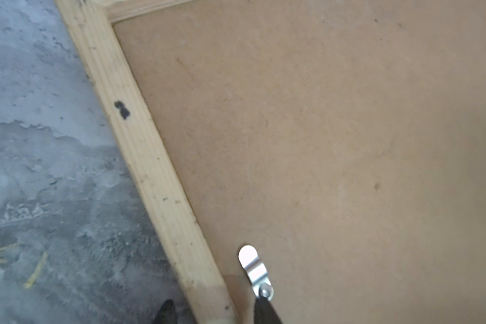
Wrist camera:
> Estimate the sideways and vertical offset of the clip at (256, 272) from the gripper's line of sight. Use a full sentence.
For a straight-on approach to the clip at (256, 272), shift the end effector 1.8 cm to the right and 0.4 cm up.
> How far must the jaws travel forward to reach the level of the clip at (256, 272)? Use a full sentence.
In the gripper's forward direction, the gap from the tips to the clip at (256, 272) measures 1.4 cm.
